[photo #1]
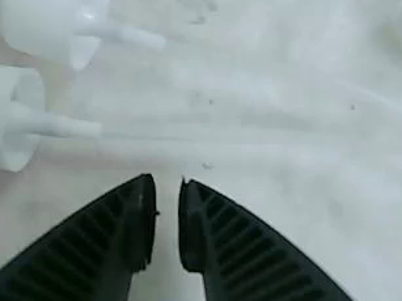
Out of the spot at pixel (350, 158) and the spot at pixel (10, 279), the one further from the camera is the spot at pixel (350, 158).
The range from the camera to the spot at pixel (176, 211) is fourteen centimetres.
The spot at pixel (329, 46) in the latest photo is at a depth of fourteen centimetres.
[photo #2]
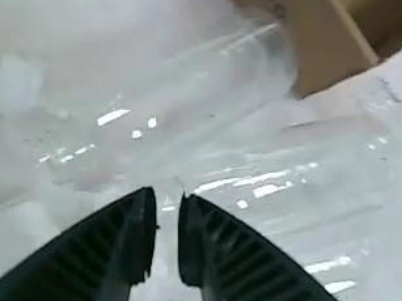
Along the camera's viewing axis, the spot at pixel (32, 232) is twenty-two centimetres out.
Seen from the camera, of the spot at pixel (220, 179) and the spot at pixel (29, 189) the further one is the spot at pixel (220, 179).
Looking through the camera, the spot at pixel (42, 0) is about twenty-four centimetres away.
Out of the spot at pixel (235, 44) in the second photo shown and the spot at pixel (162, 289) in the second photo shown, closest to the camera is the spot at pixel (162, 289) in the second photo shown.
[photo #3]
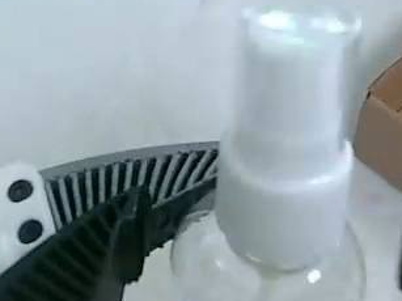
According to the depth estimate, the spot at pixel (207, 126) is thirty-four centimetres from the camera.
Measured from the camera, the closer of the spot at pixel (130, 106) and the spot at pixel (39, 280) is the spot at pixel (39, 280).
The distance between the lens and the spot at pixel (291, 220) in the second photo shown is twenty-eight centimetres.
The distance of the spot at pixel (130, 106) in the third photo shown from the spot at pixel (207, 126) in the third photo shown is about five centimetres.
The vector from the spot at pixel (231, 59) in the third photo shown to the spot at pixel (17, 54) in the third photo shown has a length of fourteen centimetres.
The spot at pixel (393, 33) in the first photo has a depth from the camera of fourteen centimetres.
